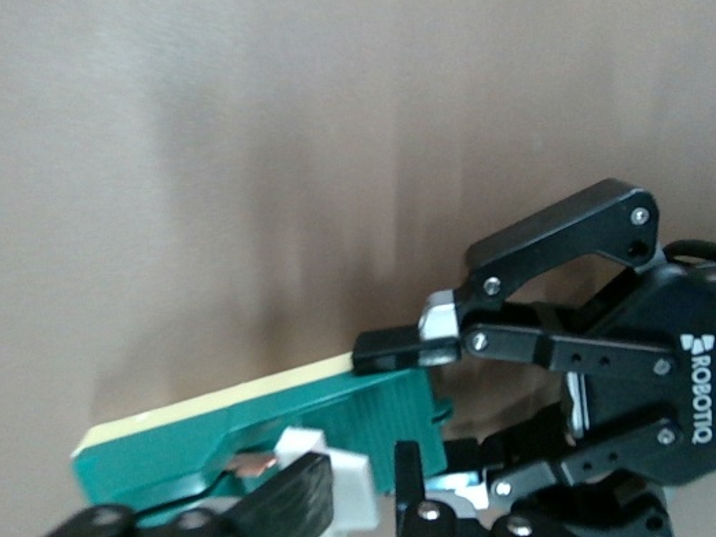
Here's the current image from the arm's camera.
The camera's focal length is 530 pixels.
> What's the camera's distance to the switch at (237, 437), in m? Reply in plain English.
In this image, the depth of the switch at (237, 437) is roughly 0.168 metres.
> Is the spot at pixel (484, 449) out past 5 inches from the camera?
yes
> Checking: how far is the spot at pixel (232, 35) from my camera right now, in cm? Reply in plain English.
Looking through the camera, the spot at pixel (232, 35) is about 17.0 centimetres away.
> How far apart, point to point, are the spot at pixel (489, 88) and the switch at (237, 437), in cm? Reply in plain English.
Measured in 3D, the distance from the spot at pixel (489, 88) to the switch at (237, 437) is 14.4 centimetres.
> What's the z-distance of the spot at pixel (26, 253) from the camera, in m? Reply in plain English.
Seen from the camera, the spot at pixel (26, 253) lies at a depth of 0.176 metres.
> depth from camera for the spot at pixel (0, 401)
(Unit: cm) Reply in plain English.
From where the picture was taken, the spot at pixel (0, 401) is about 18.6 centimetres away.
